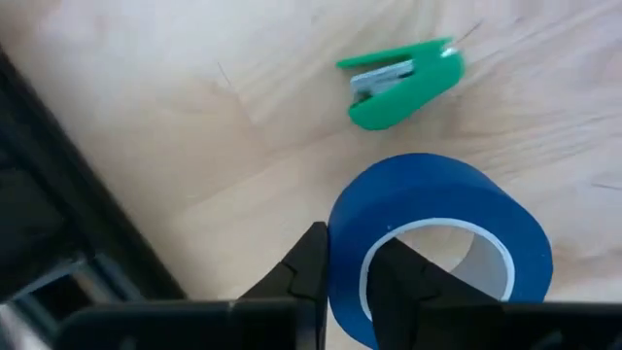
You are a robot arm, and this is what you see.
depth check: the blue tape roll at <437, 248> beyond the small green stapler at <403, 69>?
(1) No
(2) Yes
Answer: 2
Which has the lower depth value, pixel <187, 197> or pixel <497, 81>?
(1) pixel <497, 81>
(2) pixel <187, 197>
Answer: 1
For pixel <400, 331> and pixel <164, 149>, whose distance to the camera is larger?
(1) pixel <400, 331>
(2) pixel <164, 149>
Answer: 2
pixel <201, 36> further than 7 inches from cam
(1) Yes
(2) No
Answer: 2
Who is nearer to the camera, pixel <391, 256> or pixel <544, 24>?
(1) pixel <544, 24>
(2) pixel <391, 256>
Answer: 2
